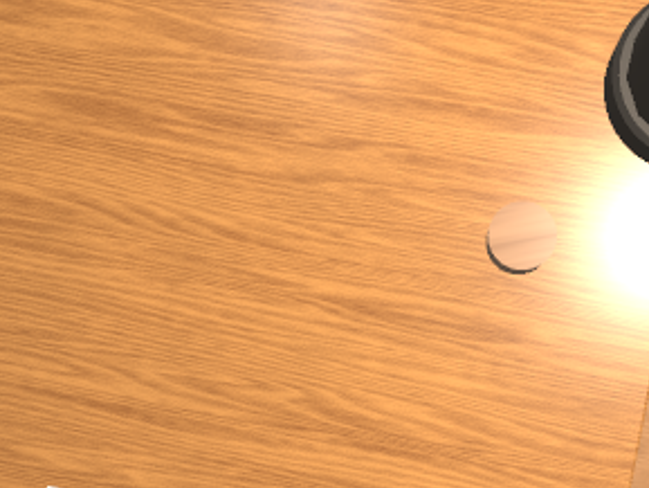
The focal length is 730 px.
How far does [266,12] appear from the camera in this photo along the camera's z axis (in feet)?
1.413

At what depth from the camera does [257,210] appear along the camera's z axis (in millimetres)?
415

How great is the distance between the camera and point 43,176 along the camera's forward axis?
439 millimetres

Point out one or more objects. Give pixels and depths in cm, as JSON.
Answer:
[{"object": "cylinder", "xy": [522, 237], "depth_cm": 36.6}]

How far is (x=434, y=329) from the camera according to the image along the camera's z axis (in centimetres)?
38.8

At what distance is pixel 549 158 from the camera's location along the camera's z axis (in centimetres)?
39.2

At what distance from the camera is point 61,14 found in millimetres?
451

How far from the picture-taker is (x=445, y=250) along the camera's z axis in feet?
1.292

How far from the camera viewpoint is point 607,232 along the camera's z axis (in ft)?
1.247
